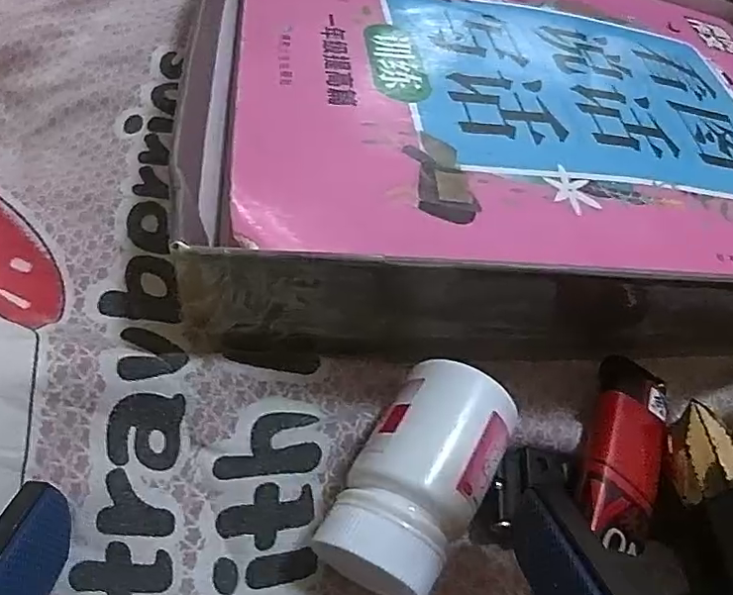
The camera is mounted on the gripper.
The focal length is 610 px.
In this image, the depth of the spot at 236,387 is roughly 5 inches.
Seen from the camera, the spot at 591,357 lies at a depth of 6 inches.
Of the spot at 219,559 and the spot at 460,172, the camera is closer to the spot at 219,559.
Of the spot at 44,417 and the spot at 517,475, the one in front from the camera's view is the spot at 44,417.
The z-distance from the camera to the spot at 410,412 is 5 inches.
